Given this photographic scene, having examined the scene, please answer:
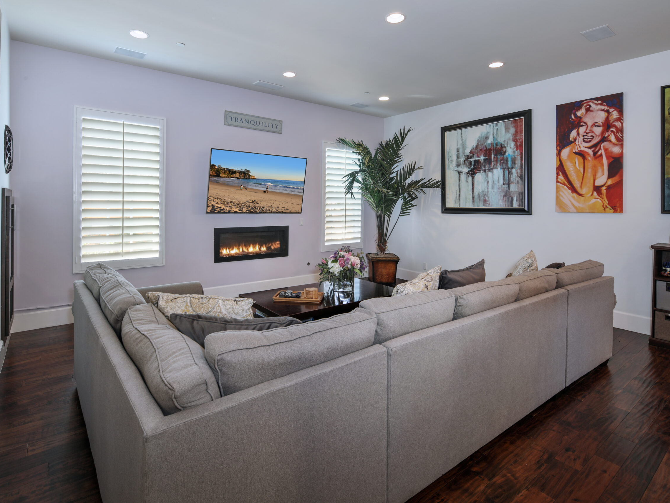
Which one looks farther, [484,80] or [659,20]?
[484,80]

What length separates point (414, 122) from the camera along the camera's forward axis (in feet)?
20.4

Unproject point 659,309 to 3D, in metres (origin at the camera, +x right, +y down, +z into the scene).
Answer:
(2.96, 0.53, 3.59)

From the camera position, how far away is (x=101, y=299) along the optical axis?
6.45ft

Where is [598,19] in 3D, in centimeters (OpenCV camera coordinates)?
(211, -186, 317)

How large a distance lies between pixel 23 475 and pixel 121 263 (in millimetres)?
2758

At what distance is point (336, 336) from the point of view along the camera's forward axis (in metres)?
1.44

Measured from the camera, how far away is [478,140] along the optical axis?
533cm

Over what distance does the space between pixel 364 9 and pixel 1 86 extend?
2.80 metres

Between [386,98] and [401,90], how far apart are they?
0.40 m

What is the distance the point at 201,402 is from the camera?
111 cm

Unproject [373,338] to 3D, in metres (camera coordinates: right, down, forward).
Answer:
(0.16, 0.35, 1.59)

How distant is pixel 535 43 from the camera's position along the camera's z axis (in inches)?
142

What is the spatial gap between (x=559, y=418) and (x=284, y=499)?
6.14 feet

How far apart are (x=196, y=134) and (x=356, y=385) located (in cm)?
422

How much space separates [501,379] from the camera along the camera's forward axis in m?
2.05

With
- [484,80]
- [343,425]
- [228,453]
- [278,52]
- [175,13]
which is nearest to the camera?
[228,453]

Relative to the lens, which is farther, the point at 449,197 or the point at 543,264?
the point at 449,197

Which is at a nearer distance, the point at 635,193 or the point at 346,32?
the point at 346,32

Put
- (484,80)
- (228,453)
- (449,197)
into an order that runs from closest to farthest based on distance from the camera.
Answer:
(228,453)
(484,80)
(449,197)

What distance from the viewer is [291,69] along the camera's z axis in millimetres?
4319

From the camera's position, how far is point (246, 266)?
17.4 ft

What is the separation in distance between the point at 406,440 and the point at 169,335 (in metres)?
1.02
